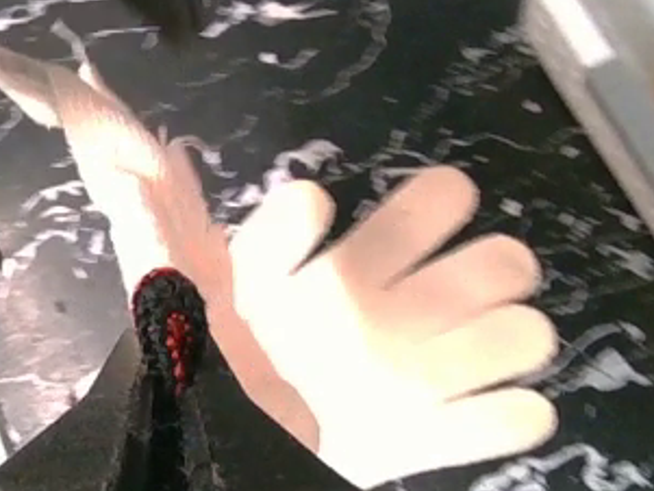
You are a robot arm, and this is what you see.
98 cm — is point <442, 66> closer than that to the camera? Yes.
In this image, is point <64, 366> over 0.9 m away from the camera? No.
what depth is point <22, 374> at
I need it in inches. 15.8 in.
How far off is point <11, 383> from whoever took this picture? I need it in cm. 40.0 cm.
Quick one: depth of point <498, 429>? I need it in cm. 37.3 cm.
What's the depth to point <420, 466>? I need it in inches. 14.6 in.
